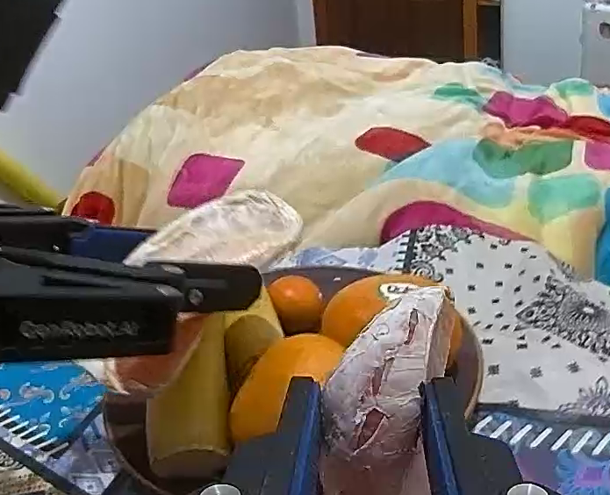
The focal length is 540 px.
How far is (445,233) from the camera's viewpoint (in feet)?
1.398

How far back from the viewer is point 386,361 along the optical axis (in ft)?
0.385

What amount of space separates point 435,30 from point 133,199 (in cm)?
213.3

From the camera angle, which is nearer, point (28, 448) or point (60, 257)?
point (60, 257)

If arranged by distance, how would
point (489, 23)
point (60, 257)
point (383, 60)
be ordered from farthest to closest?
point (489, 23) → point (383, 60) → point (60, 257)

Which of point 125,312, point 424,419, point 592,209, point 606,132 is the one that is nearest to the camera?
point 424,419

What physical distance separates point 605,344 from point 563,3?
180.6cm

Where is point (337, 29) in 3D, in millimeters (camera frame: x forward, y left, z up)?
(2655, -148, 1129)

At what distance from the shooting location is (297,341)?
0.706 ft

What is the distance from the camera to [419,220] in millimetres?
450

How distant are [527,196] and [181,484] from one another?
1.444 feet

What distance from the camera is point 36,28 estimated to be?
11.6cm

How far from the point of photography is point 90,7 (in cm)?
147.8

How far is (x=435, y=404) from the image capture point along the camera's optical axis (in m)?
0.105

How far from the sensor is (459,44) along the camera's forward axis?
238.1 cm

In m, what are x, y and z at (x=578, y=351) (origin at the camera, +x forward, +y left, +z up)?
(0.253, -0.141, -0.054)

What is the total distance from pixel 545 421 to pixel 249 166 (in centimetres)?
47.4

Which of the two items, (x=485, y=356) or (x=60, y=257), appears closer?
(x=60, y=257)

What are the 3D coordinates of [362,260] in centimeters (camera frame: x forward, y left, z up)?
(46.4, -4.9, -1.1)

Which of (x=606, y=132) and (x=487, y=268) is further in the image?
(x=606, y=132)

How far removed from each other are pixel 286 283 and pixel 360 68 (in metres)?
0.702

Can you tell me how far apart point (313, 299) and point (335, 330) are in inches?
2.59

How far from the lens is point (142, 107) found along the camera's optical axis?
178.2 centimetres
